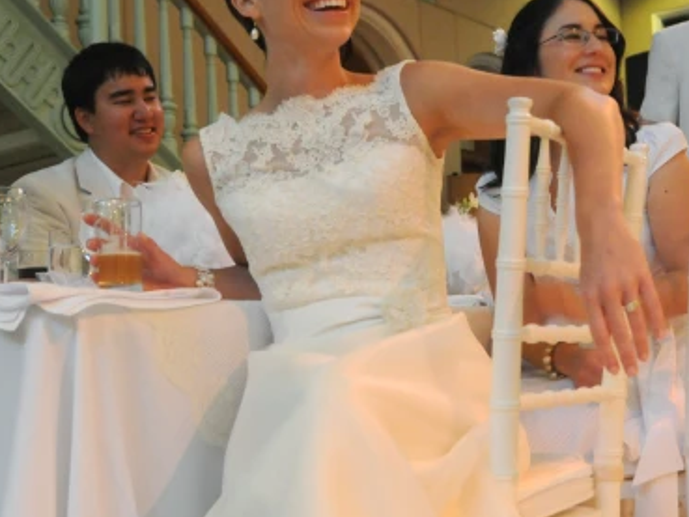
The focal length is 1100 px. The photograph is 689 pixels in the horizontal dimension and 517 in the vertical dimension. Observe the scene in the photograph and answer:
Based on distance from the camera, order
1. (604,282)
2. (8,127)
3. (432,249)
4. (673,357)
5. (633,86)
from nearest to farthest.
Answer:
(604,282) < (432,249) < (673,357) < (8,127) < (633,86)

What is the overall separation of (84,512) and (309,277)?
1.53 feet

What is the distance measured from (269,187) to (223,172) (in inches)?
4.6

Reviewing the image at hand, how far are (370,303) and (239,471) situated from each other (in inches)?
13.3

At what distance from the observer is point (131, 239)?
65.6 inches

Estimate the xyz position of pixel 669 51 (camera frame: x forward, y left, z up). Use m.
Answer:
(3.28, -0.98, 0.63)

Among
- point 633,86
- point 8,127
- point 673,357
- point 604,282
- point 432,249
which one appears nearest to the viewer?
point 604,282

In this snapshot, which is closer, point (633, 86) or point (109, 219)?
point (109, 219)

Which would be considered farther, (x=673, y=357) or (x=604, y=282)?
(x=673, y=357)

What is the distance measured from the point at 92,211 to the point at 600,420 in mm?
798

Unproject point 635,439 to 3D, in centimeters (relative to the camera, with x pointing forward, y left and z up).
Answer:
(187, -51, -31)

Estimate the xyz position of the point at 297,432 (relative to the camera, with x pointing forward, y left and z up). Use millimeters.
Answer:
(1238, 52, -196)

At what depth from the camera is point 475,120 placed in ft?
5.18

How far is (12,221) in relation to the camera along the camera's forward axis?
175cm

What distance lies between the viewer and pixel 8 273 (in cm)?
177

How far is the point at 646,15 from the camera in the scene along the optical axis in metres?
8.99

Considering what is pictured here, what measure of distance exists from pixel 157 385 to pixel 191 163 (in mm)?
552

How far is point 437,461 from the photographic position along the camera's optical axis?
4.32 ft

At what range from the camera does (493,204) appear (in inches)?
78.9

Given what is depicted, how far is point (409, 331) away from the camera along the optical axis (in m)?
1.45

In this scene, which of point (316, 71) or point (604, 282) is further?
point (316, 71)

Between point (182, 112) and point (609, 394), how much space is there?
3739mm

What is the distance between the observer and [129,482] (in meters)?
1.38
